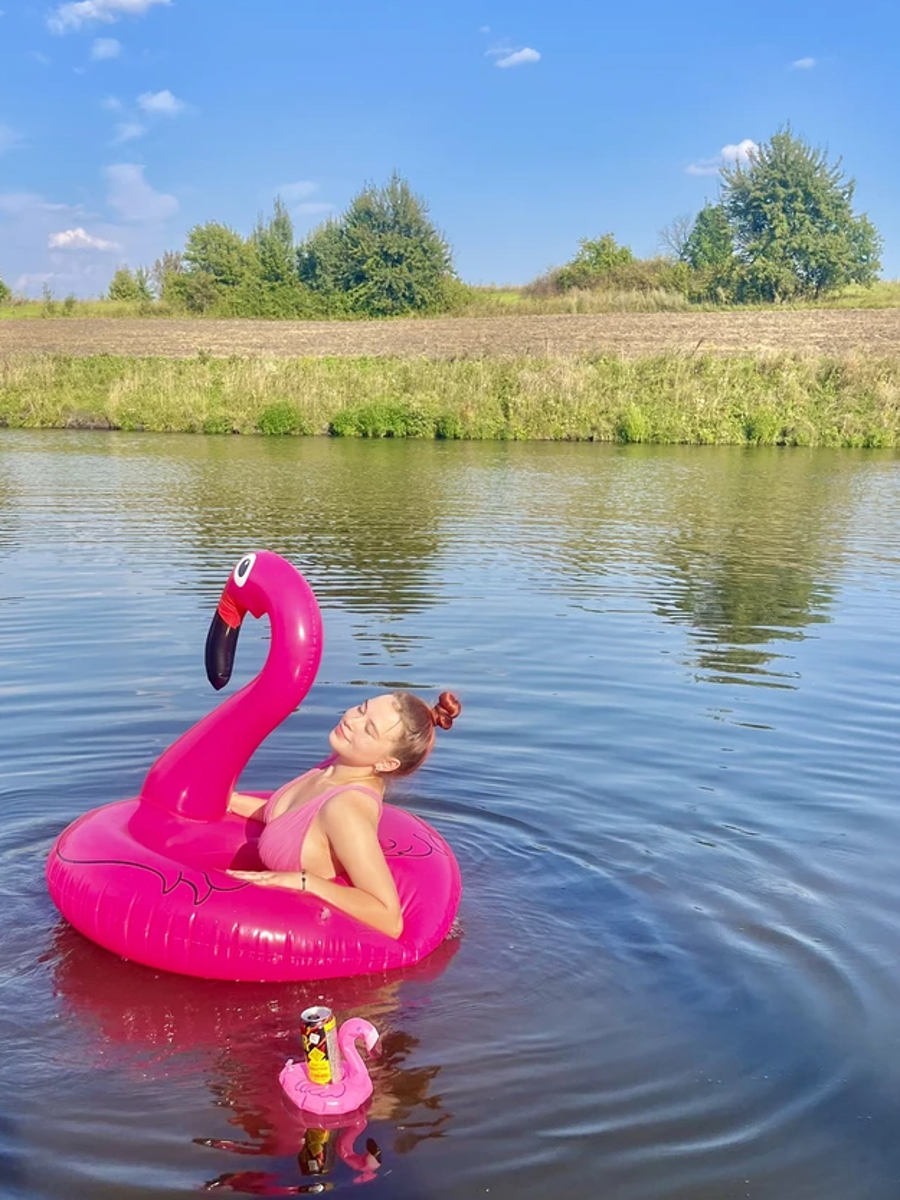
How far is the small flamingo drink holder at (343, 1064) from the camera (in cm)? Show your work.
Edge pixels: (279, 1079), (372, 1080)
Physical size ≈ 26.5 cm
Size in pixels = √((372 − 279)² + (1080 − 1079)²) = 93 px
Focal length ≈ 1280 px
Depth = focal length × physical size ÷ size in pixels = 1280 × 26.5 ÷ 93 = 364.7 cm
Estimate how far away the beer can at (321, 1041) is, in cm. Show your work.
Edge pixels: (315, 1006), (325, 1085)
Physical size ≈ 22.4 cm
Size in pixels = √((325 − 315)² + (1085 − 1006)²) = 80 px
Depth = focal length × physical size ÷ size in pixels = 1280 × 22.4 ÷ 80 = 358.4 cm
